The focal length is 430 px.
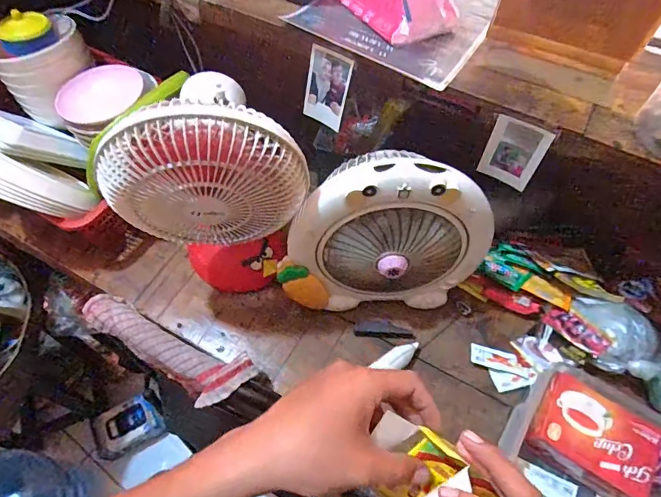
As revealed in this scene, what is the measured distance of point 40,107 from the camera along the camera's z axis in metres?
0.751

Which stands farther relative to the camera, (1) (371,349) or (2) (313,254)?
(1) (371,349)

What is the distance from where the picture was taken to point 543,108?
0.449 m

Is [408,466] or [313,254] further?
[313,254]

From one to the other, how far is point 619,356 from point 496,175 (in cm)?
29.8

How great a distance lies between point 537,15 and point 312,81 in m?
0.261

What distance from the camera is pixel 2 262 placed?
94.5 centimetres

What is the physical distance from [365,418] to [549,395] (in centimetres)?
32.7

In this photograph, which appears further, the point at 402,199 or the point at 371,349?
the point at 371,349

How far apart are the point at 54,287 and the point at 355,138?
2.691 feet

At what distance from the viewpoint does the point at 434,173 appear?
0.453m

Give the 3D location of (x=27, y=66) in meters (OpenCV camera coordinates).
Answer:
(-0.490, -0.293, 0.690)

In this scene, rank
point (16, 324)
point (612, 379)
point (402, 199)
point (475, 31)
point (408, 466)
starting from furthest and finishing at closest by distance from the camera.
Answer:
point (16, 324) > point (612, 379) > point (475, 31) > point (402, 199) > point (408, 466)

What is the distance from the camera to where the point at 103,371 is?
4.756 feet

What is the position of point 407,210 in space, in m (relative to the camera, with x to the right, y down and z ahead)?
(0.087, -0.043, 0.483)

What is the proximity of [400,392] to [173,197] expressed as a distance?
0.956 ft

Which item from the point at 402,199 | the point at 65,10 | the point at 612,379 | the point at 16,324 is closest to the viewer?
the point at 402,199

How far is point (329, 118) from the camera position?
0.546 meters

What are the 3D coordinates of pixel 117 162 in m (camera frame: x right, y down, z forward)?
(-0.193, -0.078, 0.388)

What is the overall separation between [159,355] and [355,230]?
0.297 m

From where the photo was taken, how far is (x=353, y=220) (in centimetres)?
49.4

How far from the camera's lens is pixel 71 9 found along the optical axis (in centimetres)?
69.7

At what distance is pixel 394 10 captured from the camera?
47.4cm
